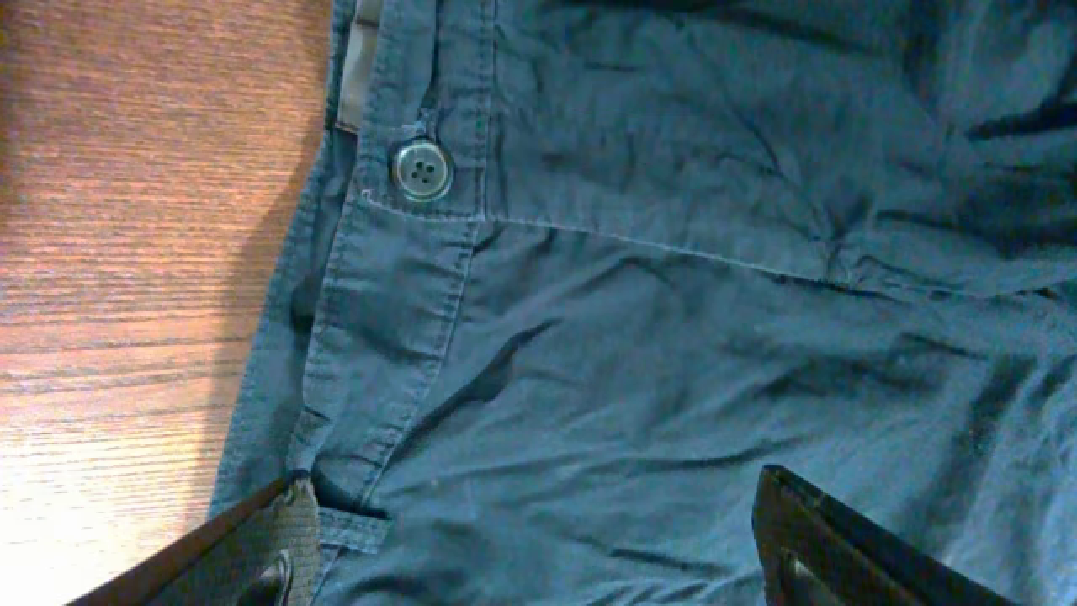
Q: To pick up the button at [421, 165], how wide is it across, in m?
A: 0.018 m
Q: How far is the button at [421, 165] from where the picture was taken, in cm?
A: 17.3 cm
